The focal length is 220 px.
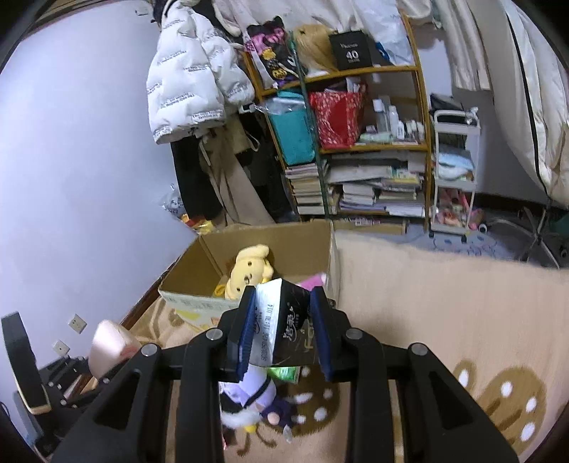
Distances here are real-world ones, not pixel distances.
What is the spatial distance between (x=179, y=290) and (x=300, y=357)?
0.956 ft

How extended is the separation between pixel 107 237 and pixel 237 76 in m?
0.99

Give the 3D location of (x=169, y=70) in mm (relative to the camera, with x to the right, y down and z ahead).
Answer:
(-431, -620, 563)

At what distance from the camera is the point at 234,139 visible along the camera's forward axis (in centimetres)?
97.4

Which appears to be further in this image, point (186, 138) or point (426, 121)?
point (186, 138)

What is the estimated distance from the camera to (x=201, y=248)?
1.281ft

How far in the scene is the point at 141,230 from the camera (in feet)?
3.37

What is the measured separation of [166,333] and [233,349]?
0.40m

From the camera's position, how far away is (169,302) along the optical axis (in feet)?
0.96

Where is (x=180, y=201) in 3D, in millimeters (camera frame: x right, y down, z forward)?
(-552, -183, 1067)

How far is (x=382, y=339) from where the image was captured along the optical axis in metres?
0.25

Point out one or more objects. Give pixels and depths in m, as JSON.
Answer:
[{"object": "shelf", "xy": [421, 107], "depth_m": 0.631}, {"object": "tissue pack", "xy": [285, 321], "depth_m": 0.099}]

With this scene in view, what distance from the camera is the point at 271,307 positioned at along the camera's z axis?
102mm

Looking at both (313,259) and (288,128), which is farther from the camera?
(288,128)

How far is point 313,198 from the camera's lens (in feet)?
3.50

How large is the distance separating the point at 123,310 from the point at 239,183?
0.98 meters

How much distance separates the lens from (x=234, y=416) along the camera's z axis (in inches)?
7.63

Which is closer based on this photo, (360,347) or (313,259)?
(360,347)
